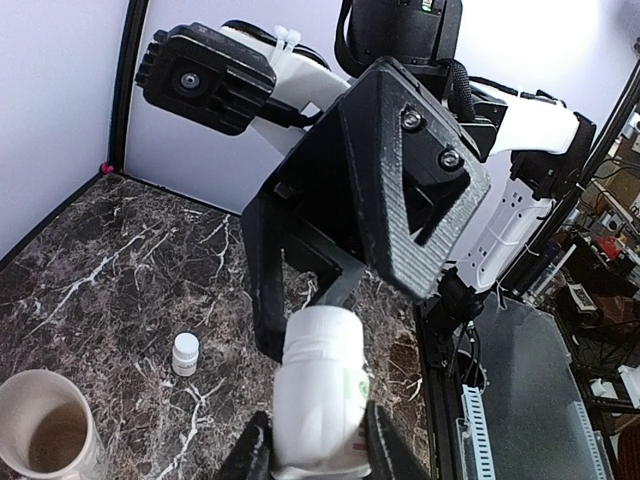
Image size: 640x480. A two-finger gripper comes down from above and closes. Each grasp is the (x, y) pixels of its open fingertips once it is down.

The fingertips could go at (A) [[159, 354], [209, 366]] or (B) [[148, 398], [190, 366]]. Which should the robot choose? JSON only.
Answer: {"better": "A", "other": "finger_hits_object"}

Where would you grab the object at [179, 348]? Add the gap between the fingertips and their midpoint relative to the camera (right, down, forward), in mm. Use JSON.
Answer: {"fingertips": [[164, 353], [205, 359]], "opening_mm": 52, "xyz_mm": [-157, 142, 391]}

